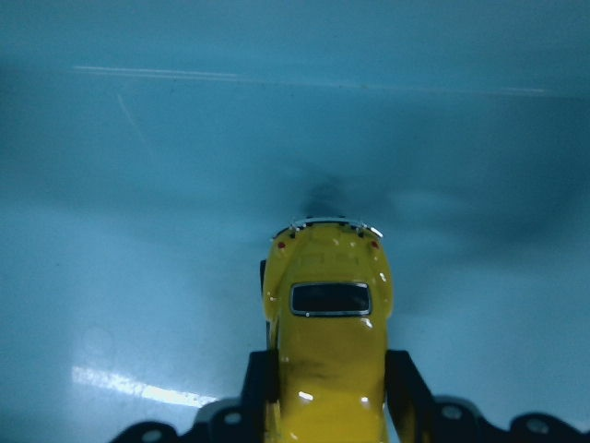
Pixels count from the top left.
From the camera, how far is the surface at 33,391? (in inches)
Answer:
7.3 in
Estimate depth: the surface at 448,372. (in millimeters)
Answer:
182 mm
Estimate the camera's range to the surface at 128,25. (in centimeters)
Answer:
16.3 cm
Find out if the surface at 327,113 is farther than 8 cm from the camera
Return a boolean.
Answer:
true
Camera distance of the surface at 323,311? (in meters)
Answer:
0.138 m
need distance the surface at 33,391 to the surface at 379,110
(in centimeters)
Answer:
19.1 cm
